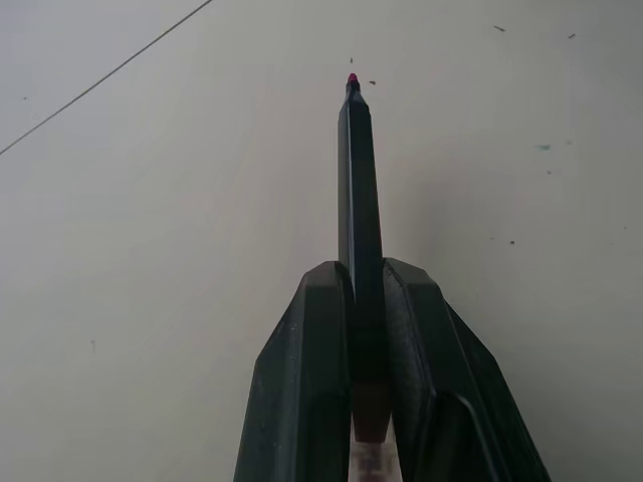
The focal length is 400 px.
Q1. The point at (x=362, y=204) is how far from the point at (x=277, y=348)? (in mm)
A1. About 41mm, straight-line.

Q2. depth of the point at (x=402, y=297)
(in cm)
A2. 7.2cm.

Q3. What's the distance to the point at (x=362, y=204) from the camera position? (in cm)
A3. Its depth is about 9.3cm.

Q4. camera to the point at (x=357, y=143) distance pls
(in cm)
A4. It's roughly 10.1cm from the lens.

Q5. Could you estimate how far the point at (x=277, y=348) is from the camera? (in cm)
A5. Close to 6.7cm.

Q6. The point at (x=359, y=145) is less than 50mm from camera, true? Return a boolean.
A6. False

